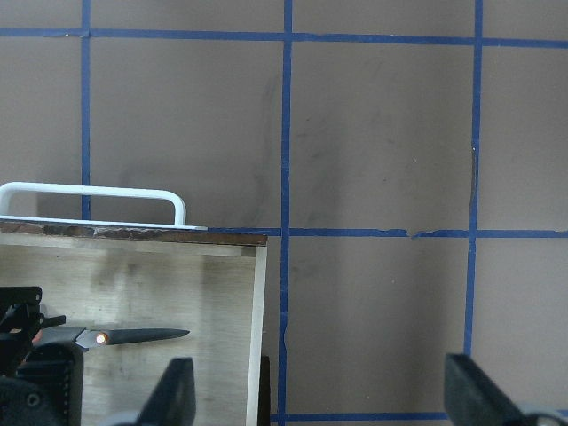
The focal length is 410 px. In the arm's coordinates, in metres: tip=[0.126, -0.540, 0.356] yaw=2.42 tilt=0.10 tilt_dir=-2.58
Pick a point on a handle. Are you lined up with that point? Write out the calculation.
Handle: pixel (11, 188)
Where the gripper would land: (288, 259)
Gap right in the image ≈ -0.248 m
Gap up in the image ≈ 0.085 m
Image right, in the arm's axes = (cos(yaw), sin(yaw)) = (cos(2.42), sin(2.42)) = (-0.751, 0.661)
Image up, in the arm's axes = (-sin(yaw), cos(yaw)) = (-0.661, -0.751)
Move = gap right × image right + gap up × image up = -0.248 × (-0.751, 0.661) + 0.085 × (-0.661, -0.751) = (0.130, -0.228) m
New position = tip + move = (0.126, -0.540) + (0.130, -0.228) = (0.256, -0.768) m
Distance to move = √(0.130² + (-0.228)²) = 0.262 m
Lined up (within 0.02 m)? 0.262 ≥ 0.02, so no
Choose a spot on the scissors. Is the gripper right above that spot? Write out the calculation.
Scissors: pixel (87, 339)
Where the gripper would land: (288, 259)
Gap right in the image ≈ -0.196 m
Gap up in the image ≈ -0.058 m
Image right, in the arm's axes = (cos(yaw), sin(yaw)) = (cos(2.42), sin(2.42)) = (-0.751, 0.661)
Image up, in the arm's axes = (-sin(yaw), cos(yaw)) = (-0.661, -0.751)
Move = gap right × image right + gap up × image up = -0.196 × (-0.751, 0.661) + (-0.058) × (-0.661, -0.751) = (0.186, -0.086) m
New position = tip + move = (0.126, -0.540) + (0.186, -0.086) = (0.312, -0.626) m
Distance to move = √(0.186² + (-0.086)²) = 0.205 m
Lined up (within 0.02 m)? 0.205 ≥ 0.02, so no
